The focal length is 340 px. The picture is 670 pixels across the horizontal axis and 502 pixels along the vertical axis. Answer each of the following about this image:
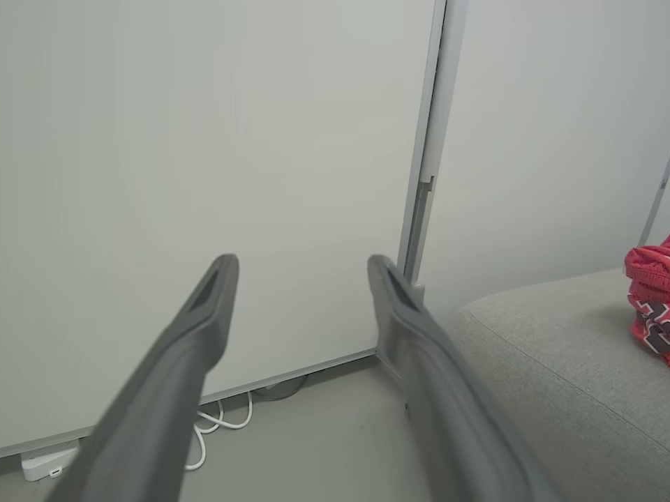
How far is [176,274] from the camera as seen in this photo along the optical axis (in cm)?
56.4

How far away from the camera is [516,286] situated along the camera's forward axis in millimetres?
1073

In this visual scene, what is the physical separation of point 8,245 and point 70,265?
0.081 metres

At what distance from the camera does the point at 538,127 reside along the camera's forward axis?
84.8 cm

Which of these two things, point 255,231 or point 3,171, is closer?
point 3,171

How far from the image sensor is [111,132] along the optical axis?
0.449 m

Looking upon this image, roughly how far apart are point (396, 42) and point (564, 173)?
26.04 inches

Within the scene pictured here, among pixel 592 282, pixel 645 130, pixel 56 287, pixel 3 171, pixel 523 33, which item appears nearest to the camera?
pixel 3 171

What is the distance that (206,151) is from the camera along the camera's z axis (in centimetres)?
51.9

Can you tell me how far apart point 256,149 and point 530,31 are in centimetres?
65.5

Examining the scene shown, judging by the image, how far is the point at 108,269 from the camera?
1.673 ft

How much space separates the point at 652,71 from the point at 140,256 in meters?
1.418

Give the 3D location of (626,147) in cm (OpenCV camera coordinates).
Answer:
(89.6, -31.9, 105.8)

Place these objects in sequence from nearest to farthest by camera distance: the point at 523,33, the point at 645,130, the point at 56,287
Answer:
the point at 56,287 → the point at 523,33 → the point at 645,130

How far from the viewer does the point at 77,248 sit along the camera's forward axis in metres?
0.479

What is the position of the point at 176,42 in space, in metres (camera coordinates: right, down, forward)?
(-0.221, -0.292, 0.449)

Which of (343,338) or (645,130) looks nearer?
(343,338)

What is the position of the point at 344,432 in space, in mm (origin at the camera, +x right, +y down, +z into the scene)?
(20, 383, 726)

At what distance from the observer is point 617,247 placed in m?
1.274

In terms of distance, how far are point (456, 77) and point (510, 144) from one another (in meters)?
0.242

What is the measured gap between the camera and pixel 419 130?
0.699 meters

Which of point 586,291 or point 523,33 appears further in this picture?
point 523,33

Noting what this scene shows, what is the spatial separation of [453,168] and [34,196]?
2.531ft
